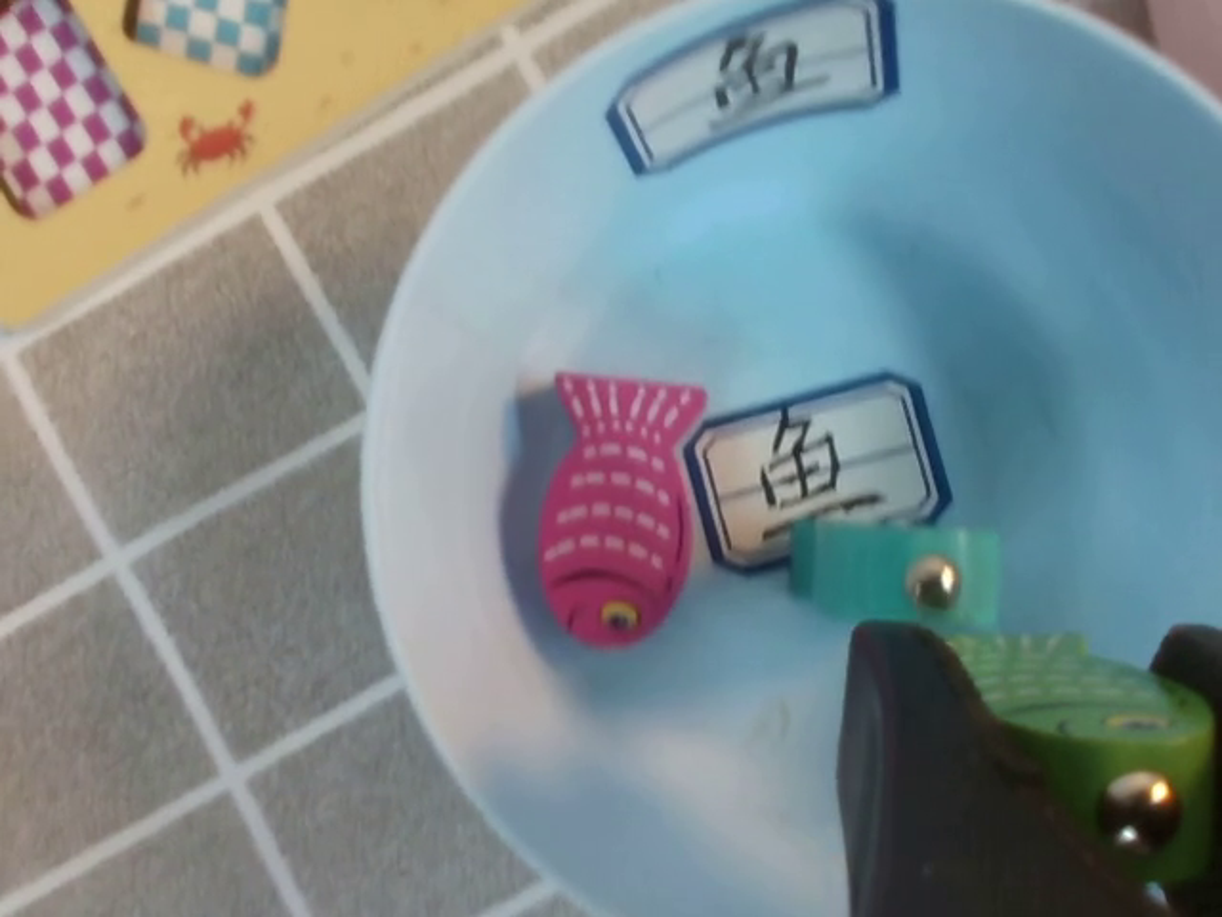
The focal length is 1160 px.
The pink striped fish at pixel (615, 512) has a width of two centimetres.
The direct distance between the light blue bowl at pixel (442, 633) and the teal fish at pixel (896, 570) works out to six centimetres.
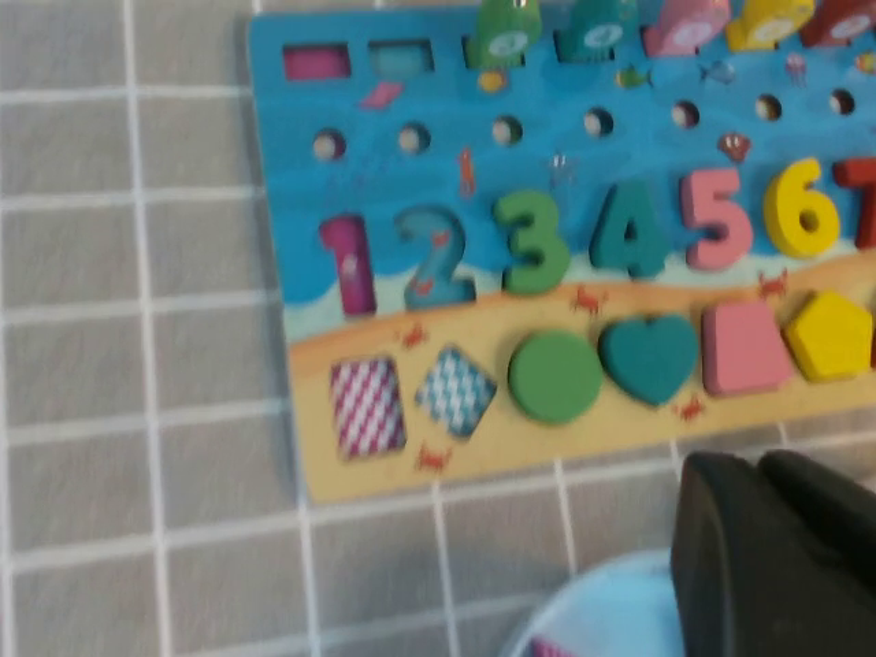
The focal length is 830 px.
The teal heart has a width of four centimetres.
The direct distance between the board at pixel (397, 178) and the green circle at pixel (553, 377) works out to ten centimetres.
